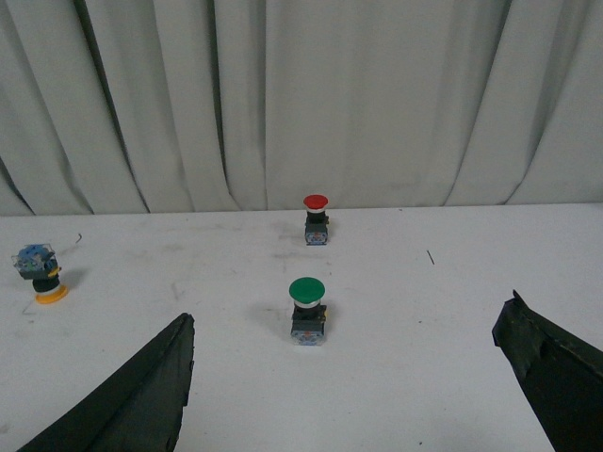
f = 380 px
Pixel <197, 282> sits 535 mm from the camera.
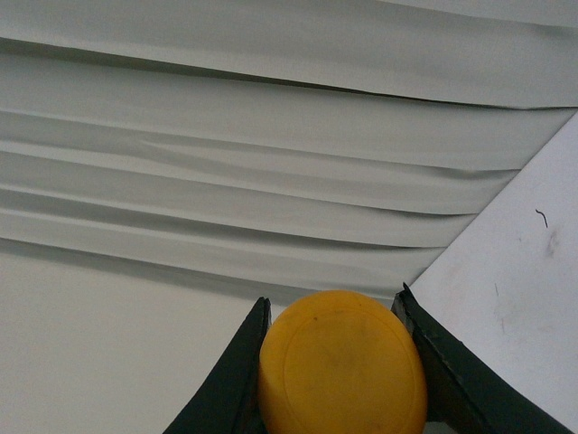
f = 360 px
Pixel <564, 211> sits 396 mm from the camera.
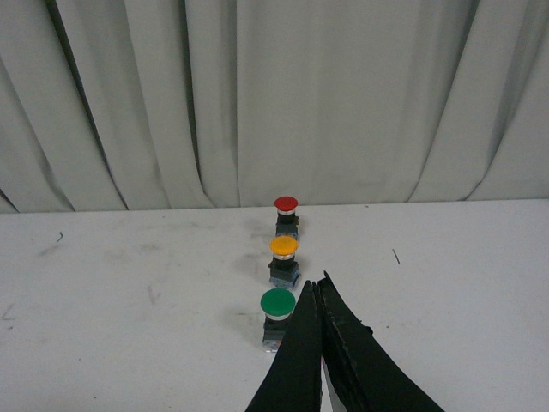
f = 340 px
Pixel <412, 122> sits 565 mm from the camera.
